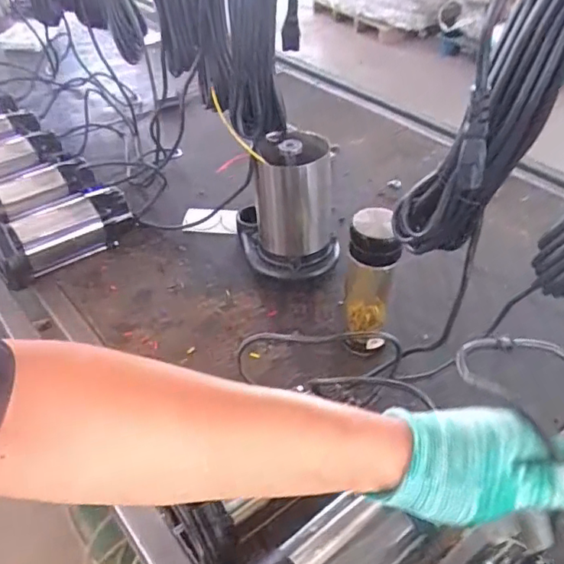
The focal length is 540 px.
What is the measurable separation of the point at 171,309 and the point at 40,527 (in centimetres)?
88.8

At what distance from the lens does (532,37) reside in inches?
14.78

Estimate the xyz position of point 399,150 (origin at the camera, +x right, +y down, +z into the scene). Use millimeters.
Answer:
(262, -293, 1210)

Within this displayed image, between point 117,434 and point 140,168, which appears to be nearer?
point 117,434

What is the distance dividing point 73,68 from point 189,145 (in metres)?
0.480

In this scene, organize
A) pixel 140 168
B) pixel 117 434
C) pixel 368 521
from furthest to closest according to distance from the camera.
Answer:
pixel 140 168, pixel 368 521, pixel 117 434

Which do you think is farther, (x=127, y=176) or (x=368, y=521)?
(x=127, y=176)

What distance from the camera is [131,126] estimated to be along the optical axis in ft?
4.401

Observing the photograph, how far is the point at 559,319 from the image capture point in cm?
81.3

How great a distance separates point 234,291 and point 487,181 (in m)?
0.498

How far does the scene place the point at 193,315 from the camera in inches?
33.30

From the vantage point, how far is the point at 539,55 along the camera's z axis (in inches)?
15.15

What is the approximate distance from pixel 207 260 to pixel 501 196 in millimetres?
636

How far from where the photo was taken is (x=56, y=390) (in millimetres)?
316

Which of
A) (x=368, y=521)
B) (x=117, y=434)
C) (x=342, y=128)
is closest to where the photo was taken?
(x=117, y=434)

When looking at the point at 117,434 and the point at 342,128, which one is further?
the point at 342,128

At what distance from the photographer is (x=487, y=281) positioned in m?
0.873

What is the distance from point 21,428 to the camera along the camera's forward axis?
31.2cm

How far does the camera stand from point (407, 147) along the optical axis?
1.214 metres

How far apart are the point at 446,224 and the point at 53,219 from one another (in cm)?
65.5

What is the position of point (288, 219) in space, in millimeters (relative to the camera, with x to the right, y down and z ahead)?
(10, -98, 850)

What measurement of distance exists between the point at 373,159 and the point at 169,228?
493 millimetres

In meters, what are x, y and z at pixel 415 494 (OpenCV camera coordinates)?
(0.079, 0.126, 0.321)
